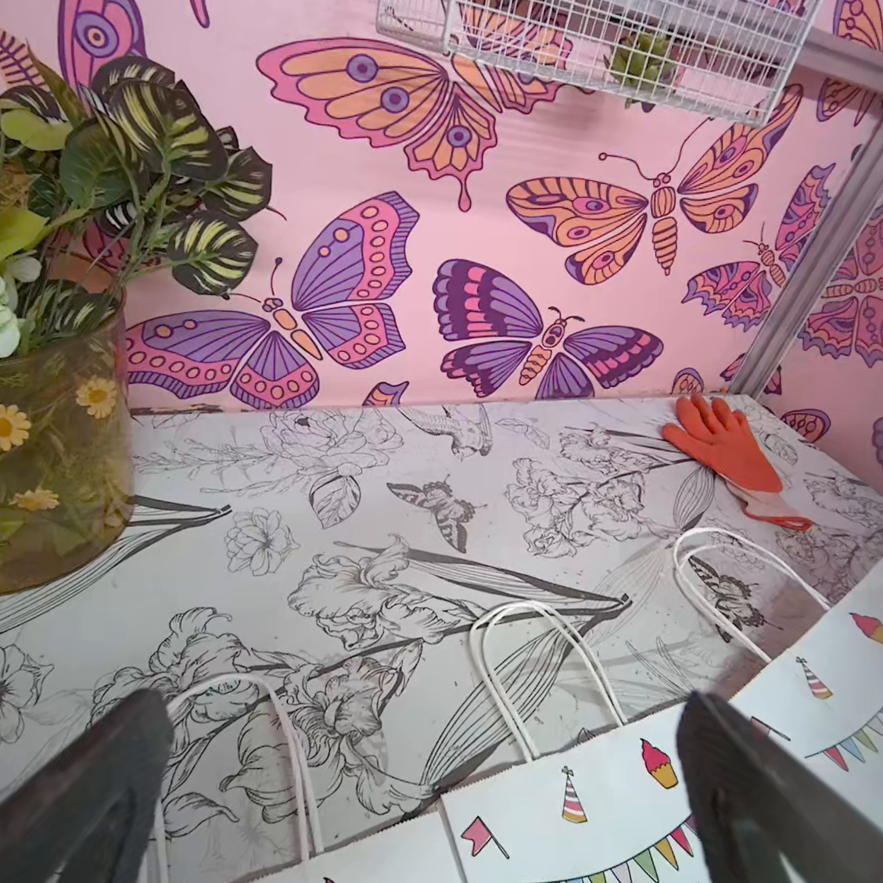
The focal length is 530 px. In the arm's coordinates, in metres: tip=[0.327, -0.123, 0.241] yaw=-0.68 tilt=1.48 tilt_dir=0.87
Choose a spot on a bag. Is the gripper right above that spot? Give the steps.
Bag: at (575, 829)
Where the gripper would land: below the image
Offset right in the image ~ 0.126 m
Offset up in the image ~ 0.083 m
Image right, in the arm's axes = (cos(yaw), sin(yaw)) = (cos(-0.68), sin(-0.68)) = (0.778, -0.629)
Image up, in the arm's axes = (-sin(yaw), cos(yaw)) = (0.629, 0.778)
Move = offset right * image right + offset up * image up = 0.126 * (0.778, -0.629) + 0.083 * (0.629, 0.778) = (0.150, -0.015) m
Target = tip + move = (0.327, -0.123) + (0.150, -0.015) = (0.477, -0.138) m
Distance to move = sqrt(0.150**2 + (-0.015)**2) = 0.151 m
Lined up (within 0.02 m)? 0.151 >= 0.02, so no
